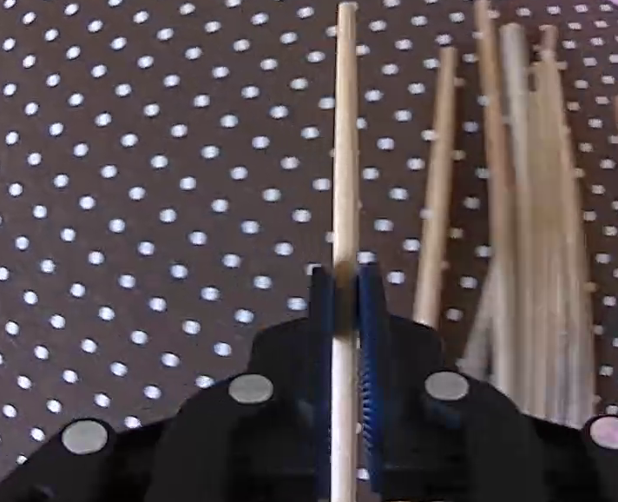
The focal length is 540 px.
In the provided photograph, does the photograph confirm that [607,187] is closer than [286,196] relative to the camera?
No

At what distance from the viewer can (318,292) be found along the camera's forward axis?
0.376ft

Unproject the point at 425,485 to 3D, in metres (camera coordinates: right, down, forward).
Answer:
(0.017, 0.036, 0.074)

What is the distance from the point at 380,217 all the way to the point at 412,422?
0.096 meters

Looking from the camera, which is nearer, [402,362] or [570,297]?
[402,362]

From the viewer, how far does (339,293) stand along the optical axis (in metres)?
0.122

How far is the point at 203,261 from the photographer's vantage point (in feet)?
0.522

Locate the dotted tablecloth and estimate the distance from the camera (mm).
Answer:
(161,51), 161 mm

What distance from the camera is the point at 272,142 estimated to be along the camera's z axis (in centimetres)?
16.5

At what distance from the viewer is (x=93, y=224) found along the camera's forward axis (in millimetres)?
154

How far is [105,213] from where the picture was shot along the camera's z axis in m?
0.155

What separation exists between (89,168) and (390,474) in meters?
0.127

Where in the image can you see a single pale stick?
(347,167)

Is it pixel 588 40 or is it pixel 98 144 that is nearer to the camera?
pixel 98 144

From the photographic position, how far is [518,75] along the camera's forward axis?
6.78 inches

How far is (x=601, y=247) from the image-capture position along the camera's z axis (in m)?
0.182

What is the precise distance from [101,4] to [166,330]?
0.358 feet

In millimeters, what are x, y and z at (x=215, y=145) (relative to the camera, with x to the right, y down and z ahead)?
(-29, -32, 162)

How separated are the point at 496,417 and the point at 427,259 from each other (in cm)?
9.5
